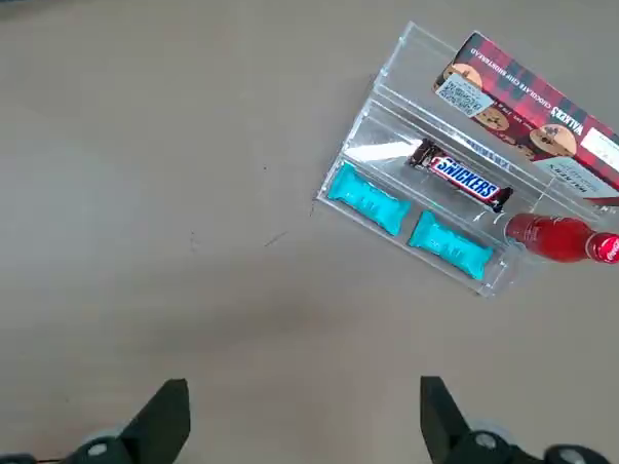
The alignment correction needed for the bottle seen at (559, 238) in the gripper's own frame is 10.1 in right and 0.9 in up.
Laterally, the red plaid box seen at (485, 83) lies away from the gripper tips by 6.2 in right.
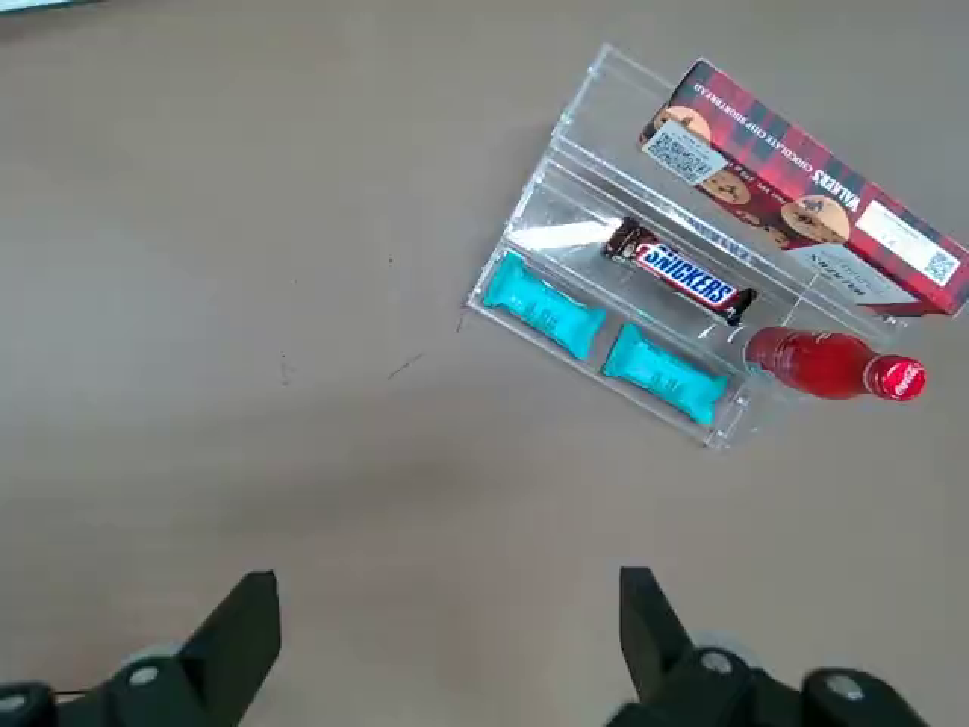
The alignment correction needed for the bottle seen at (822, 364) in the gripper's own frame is 10.1 in right and 0.9 in up.
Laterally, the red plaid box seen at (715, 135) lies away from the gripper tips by 6.2 in right.
